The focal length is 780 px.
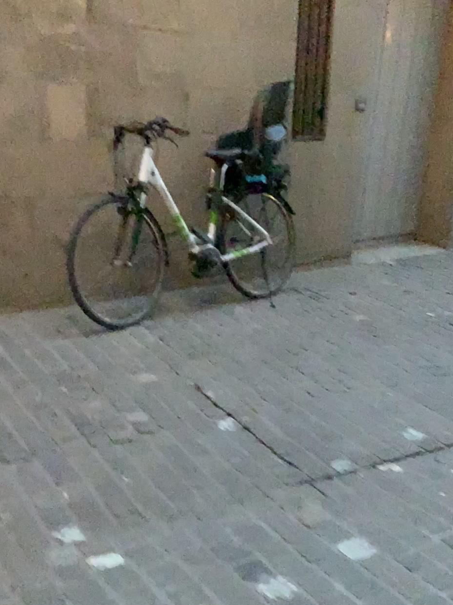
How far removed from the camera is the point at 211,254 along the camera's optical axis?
4.67m

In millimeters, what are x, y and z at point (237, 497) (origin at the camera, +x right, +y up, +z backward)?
(39, -682, -2711)

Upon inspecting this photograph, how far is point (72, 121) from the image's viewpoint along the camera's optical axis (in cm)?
429

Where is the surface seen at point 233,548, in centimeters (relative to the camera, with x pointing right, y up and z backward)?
(2, -76, -238)

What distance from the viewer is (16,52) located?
13.1 ft

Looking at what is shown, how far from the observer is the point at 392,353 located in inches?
170

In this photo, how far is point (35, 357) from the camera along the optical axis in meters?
3.79

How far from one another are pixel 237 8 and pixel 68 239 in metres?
1.93

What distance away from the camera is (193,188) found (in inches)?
193

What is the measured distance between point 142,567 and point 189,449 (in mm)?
807

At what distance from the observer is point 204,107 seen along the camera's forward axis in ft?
16.1

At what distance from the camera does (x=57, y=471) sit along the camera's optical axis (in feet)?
9.11

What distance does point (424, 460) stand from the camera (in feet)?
10.2

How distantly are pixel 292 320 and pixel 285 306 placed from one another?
0.94ft

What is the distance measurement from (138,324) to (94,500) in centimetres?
185

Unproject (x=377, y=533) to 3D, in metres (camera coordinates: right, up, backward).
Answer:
(0.49, -0.76, -2.52)
